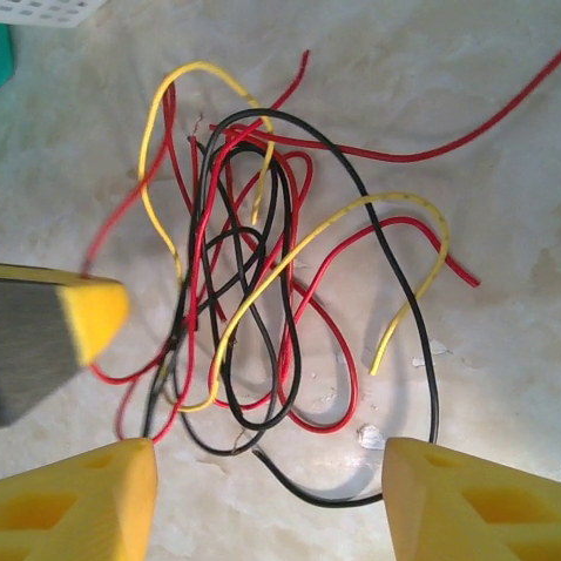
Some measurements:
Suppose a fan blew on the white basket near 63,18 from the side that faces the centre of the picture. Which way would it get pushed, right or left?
left
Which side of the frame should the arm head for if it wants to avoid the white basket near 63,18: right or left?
right
